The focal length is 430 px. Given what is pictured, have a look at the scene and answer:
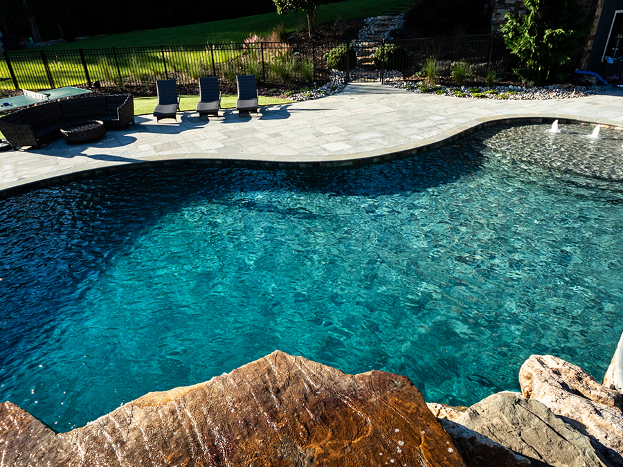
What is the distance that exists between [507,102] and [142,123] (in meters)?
11.3

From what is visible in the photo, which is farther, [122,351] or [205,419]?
[122,351]

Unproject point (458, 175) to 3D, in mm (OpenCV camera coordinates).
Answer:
(3138, -1237, 9163)

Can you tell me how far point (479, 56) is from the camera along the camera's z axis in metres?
17.0

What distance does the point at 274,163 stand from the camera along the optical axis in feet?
31.0

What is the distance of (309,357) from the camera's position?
5.16 meters

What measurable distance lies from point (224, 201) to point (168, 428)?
633cm

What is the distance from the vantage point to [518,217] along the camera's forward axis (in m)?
7.56

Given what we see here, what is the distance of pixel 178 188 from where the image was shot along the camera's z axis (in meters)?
8.97

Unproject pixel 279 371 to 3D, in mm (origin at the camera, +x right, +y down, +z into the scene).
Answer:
(-217, 922, 2819)

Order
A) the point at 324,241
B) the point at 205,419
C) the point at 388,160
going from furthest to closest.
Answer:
1. the point at 388,160
2. the point at 324,241
3. the point at 205,419

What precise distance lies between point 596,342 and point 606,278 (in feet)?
4.48

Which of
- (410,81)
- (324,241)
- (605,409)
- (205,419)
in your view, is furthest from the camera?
(410,81)

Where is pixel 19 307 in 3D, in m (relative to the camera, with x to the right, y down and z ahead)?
(-4.01, 1.02, 5.80)

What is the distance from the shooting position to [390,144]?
10.2 m

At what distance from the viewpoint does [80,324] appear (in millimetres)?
5609

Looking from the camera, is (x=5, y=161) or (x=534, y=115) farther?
(x=534, y=115)

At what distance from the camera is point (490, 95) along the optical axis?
1446cm

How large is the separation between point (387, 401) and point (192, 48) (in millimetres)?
17447

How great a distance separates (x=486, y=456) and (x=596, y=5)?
58.4ft

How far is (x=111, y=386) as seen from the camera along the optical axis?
4725 mm

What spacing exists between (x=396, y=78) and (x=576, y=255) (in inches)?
478
